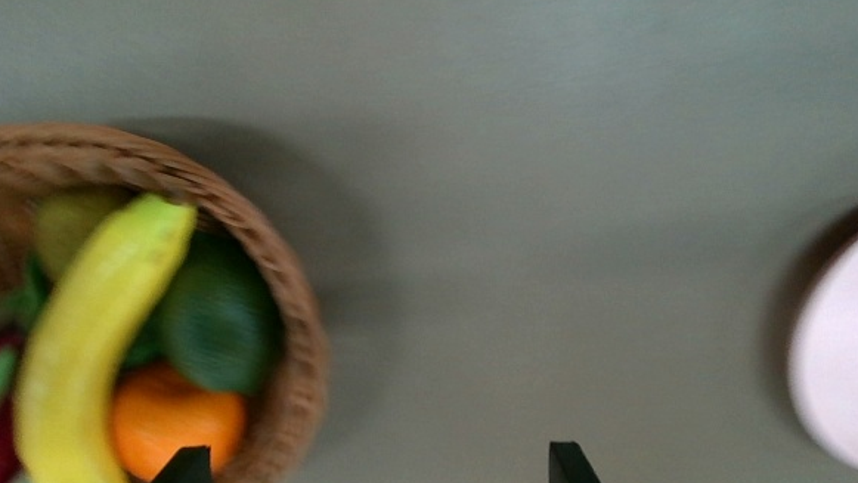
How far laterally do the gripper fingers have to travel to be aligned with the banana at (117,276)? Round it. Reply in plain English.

The horizontal offset in the image from the tool tip to the banana is 5in to the left.

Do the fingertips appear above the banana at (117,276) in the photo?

No.

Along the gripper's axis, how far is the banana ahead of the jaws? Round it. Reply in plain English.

The approach-axis offset between the TCP and the banana is 4in.

